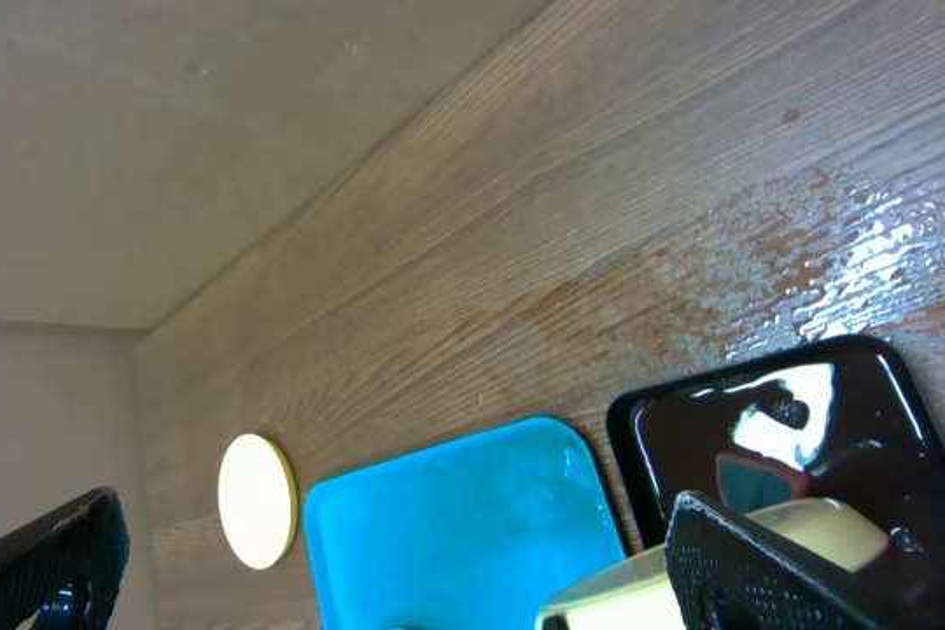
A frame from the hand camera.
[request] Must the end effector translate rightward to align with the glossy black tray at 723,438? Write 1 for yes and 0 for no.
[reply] 1
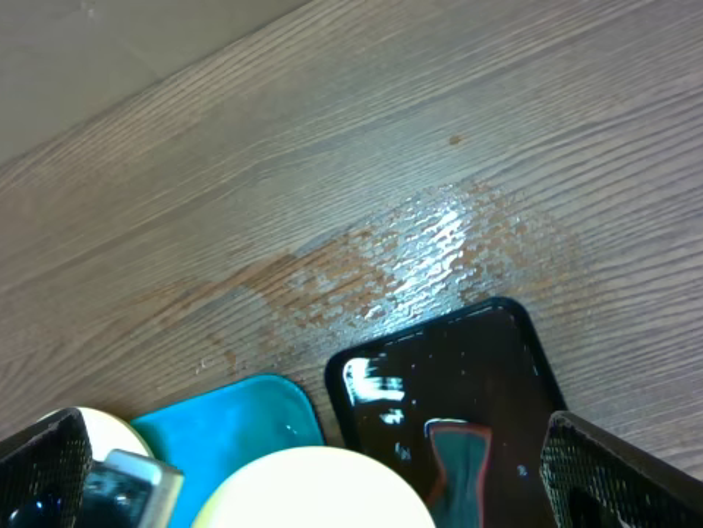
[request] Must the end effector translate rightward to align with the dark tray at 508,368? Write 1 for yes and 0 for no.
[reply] 1
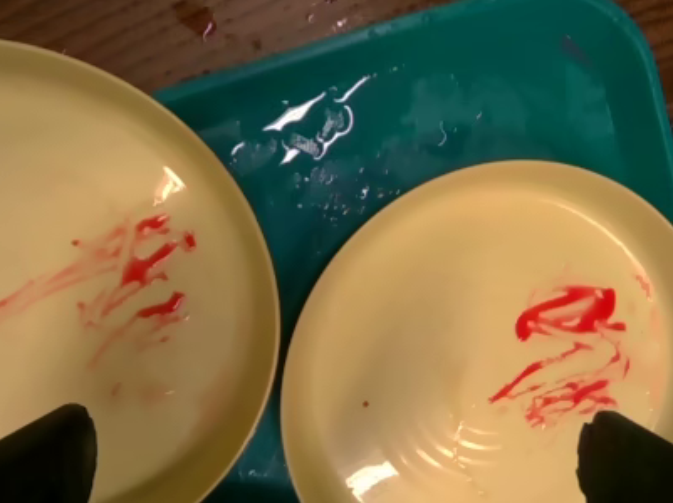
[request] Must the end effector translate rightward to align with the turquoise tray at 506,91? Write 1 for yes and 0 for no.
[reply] 1
